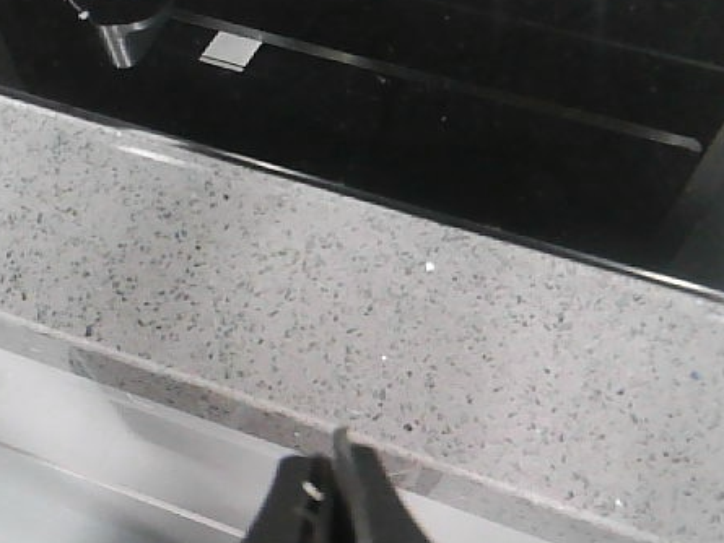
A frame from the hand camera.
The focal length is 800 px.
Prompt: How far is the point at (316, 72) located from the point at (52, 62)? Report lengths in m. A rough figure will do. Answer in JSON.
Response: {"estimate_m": 0.11}

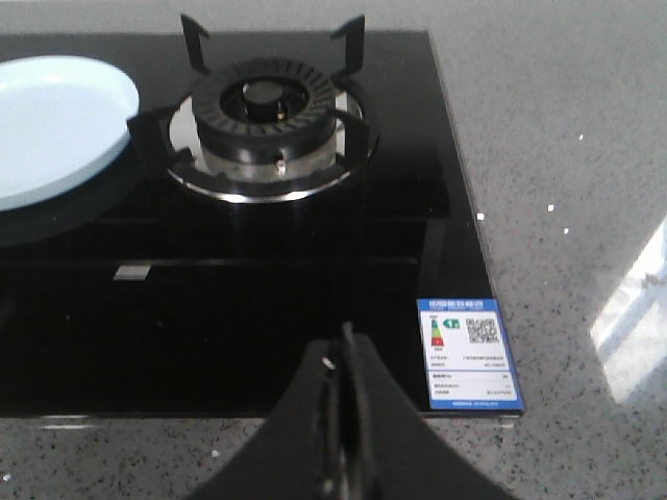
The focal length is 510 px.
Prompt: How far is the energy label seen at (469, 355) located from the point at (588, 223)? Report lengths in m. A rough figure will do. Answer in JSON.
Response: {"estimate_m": 0.15}

